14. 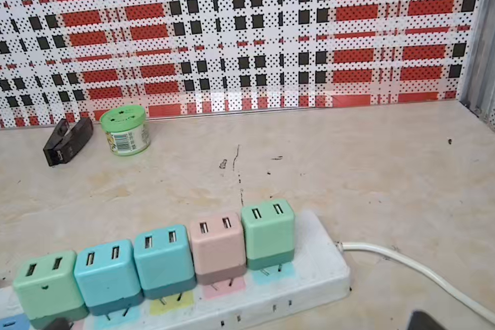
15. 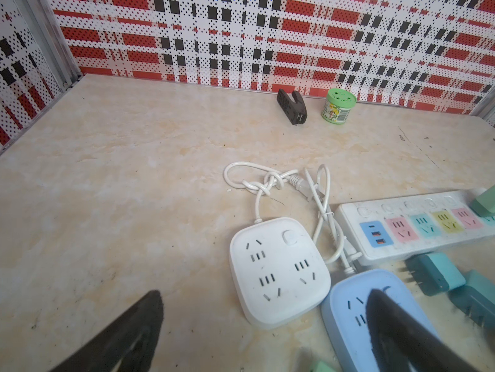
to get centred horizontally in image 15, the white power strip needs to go left.
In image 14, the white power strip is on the left.
